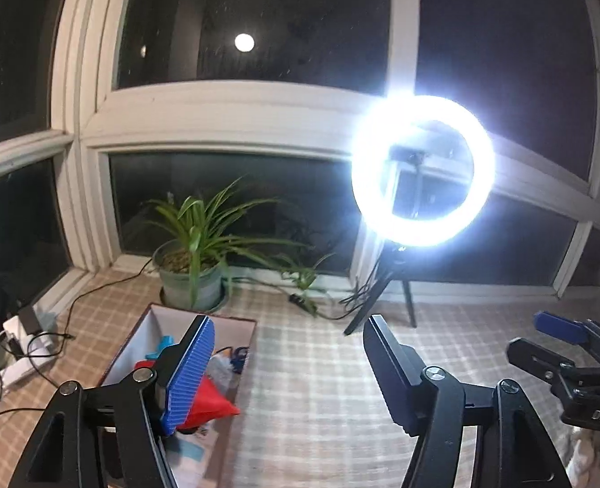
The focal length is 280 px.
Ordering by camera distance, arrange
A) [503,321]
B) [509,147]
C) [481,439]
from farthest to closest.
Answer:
1. [503,321]
2. [509,147]
3. [481,439]

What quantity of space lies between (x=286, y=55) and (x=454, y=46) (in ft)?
1.250

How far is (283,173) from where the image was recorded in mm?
570

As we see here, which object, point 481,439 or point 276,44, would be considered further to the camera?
point 276,44

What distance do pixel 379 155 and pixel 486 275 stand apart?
23.73 inches

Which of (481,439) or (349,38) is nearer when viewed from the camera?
(481,439)

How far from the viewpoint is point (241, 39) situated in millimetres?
418

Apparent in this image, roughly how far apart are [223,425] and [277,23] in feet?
2.207

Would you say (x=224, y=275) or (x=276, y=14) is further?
(x=224, y=275)

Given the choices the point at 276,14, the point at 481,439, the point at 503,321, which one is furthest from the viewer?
the point at 503,321

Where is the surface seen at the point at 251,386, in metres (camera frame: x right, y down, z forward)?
(-0.077, 0.231, 0.399)

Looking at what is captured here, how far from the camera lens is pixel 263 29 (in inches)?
16.17

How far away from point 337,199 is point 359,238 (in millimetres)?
107

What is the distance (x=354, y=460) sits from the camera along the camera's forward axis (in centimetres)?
29.3

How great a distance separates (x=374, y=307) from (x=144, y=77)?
0.738 metres

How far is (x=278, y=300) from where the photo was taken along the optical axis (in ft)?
2.015

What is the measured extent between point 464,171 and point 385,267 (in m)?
0.280

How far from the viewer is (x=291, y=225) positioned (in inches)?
24.61

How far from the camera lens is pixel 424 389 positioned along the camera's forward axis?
0.070 meters

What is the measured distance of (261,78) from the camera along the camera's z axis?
17.99 inches

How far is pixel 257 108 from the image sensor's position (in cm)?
46.0

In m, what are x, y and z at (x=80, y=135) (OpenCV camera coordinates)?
(-0.504, -0.256, 0.448)

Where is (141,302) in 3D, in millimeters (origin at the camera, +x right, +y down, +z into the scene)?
(-354, 130, 533)
